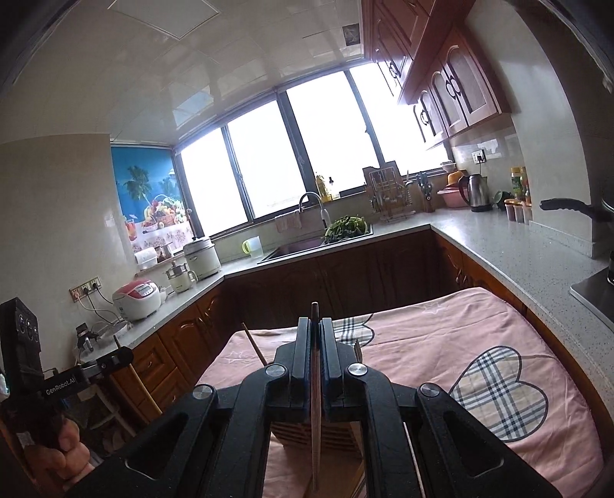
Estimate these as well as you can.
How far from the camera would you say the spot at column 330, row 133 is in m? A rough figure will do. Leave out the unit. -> 1.9
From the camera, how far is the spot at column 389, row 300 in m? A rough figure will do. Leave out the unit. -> 1.4
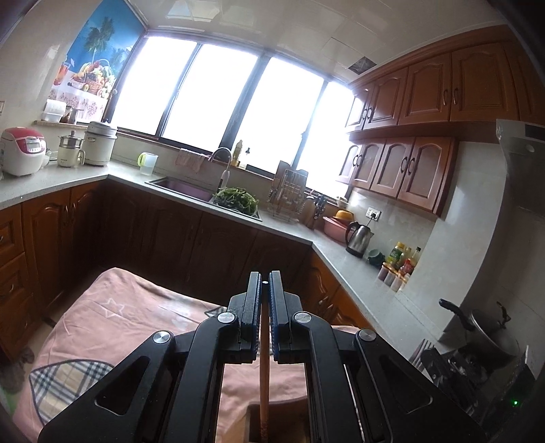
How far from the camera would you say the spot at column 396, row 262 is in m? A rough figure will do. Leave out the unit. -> 1.1
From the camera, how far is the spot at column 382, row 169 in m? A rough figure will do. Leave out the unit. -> 1.2
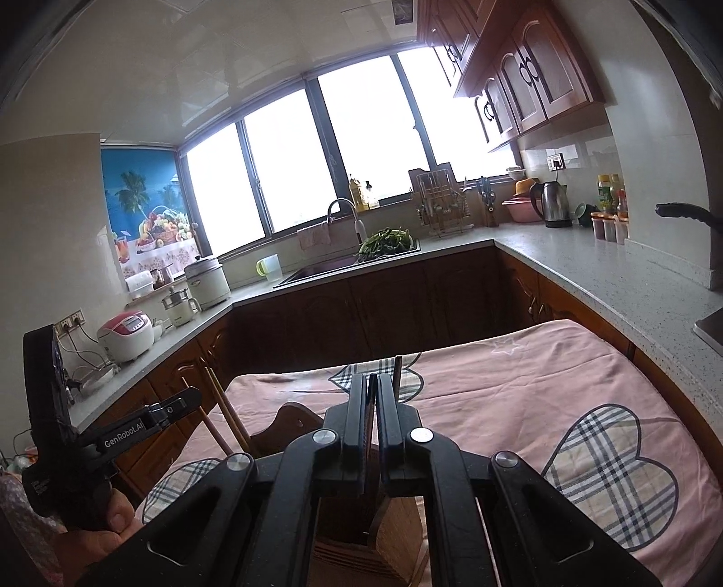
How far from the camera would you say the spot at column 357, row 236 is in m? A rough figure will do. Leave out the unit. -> 1.7
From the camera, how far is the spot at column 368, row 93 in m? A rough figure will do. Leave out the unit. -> 1.6
